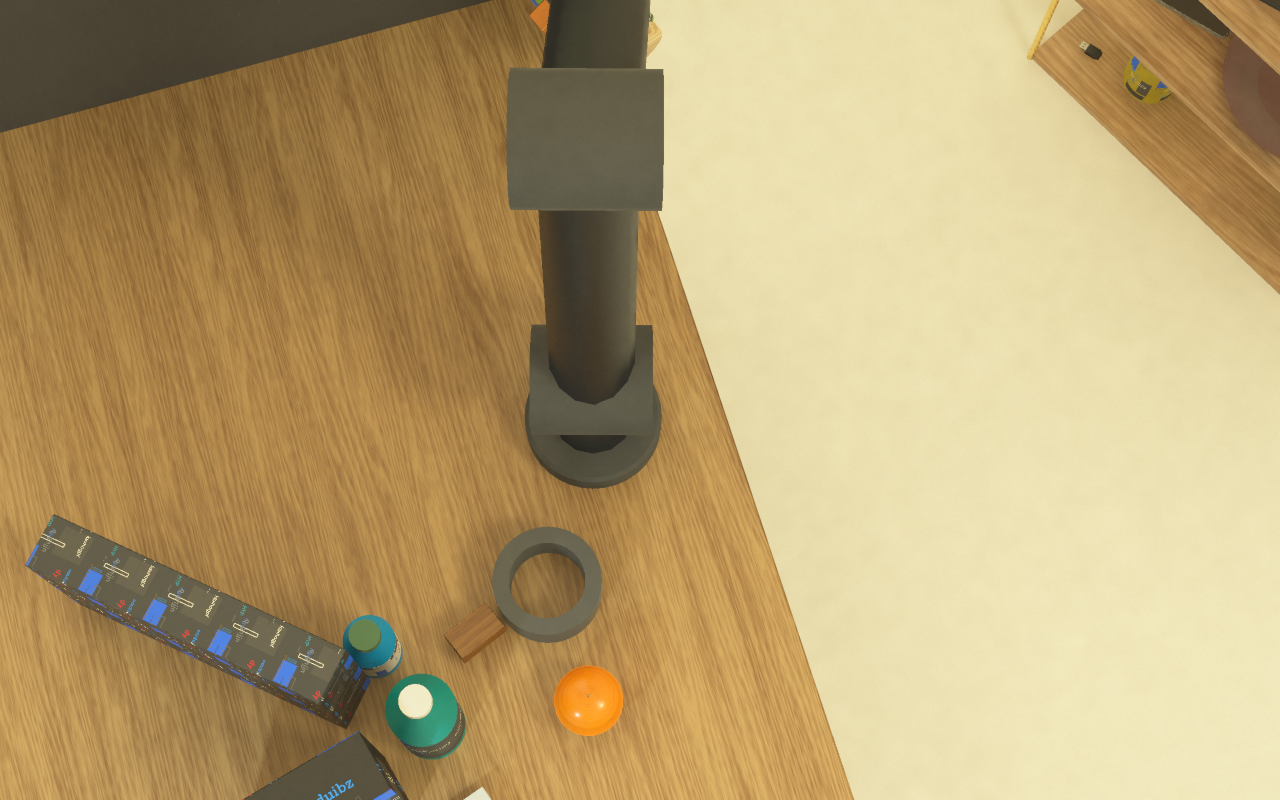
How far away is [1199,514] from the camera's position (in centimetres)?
287.7

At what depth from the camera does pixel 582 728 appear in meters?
1.903

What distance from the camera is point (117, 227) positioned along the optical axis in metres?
2.097

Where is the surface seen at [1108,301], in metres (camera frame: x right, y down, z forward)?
(0.710, -0.149, 2.970)

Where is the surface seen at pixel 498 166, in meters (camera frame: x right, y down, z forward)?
(-0.153, -0.253, 2.123)

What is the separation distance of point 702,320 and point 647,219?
0.854 meters

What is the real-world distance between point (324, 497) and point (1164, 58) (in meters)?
1.474

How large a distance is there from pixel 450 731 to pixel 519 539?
0.708 feet

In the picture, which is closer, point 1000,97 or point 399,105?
point 399,105

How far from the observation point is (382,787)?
68.01 inches

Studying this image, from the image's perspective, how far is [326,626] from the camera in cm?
197.7

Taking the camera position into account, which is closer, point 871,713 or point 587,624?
point 587,624

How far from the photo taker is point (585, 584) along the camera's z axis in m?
1.943

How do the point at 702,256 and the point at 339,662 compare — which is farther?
the point at 702,256

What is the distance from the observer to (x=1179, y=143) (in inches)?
119.34

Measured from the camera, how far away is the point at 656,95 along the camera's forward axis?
1.451 meters

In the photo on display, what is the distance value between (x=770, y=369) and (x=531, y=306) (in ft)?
2.991
